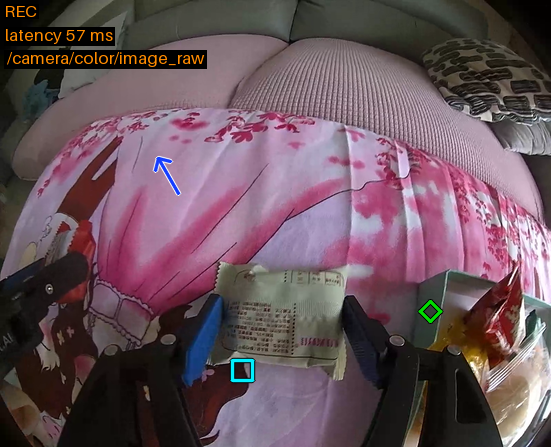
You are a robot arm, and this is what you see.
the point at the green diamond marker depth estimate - 98 mm
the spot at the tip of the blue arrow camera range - 158 mm
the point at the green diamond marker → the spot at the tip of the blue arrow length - 239 mm
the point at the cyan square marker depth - 103 mm
